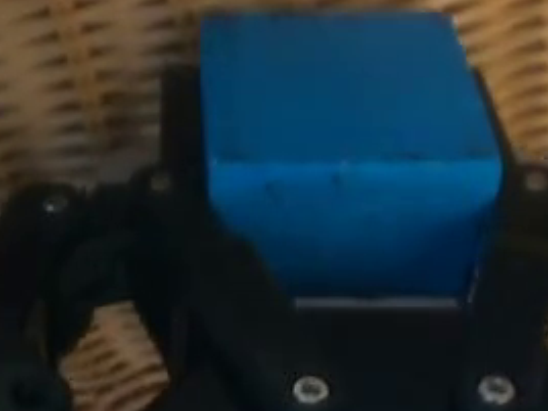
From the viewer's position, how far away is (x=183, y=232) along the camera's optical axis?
6.66 inches

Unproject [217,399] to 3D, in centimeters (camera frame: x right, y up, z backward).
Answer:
(-0.7, -2.3, -14.6)

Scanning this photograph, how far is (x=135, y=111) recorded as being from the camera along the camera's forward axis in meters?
0.272

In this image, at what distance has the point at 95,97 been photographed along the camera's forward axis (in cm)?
26.8

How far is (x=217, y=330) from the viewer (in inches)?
5.87

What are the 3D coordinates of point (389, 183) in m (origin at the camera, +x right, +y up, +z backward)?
(0.017, 0.003, -0.183)

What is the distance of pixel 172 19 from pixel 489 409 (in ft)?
0.483

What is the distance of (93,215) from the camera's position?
18.9 centimetres

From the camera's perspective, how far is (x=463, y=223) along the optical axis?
0.616 ft

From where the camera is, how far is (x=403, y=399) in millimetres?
143

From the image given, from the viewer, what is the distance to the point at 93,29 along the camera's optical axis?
26.0 cm

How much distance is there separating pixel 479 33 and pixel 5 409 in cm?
16.0

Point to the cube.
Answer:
[350, 150]
